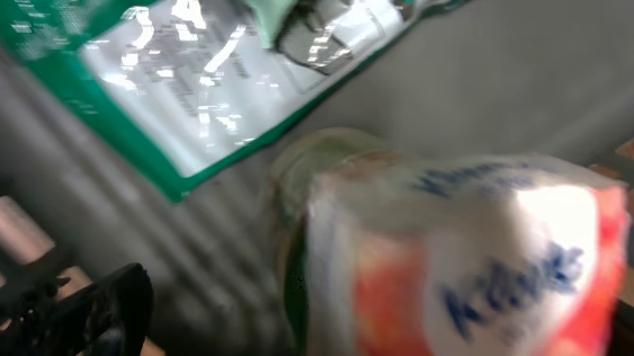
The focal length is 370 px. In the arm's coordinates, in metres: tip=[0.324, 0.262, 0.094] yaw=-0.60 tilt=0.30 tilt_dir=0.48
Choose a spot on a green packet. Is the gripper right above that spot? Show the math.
Green packet: pixel (140, 46)
Going straight down, the gripper lands at: (317, 197)
Gap right in the picture ≈ -0.065 m
Gap up in the picture ≈ 0.063 m
Picture right, in the arm's axes = (cos(yaw), sin(yaw)) = (cos(-0.60), sin(-0.60)) = (0.825, -0.565)
Picture up, in the arm's axes = (-sin(yaw), cos(yaw)) = (0.565, 0.825)
Move = gap right × picture right + gap up × picture up = -0.065 × (0.825, -0.565) + 0.063 × (0.565, 0.825) = (-0.018, 0.089) m
Target = tip + move = (0.324, 0.262) + (-0.018, 0.089) = (0.306, 0.351) m
Length of the move = √((-0.018)² + 0.089²) = 0.091 m
Lined up (within 0.02 m)? 0.091 ≥ 0.02, so no
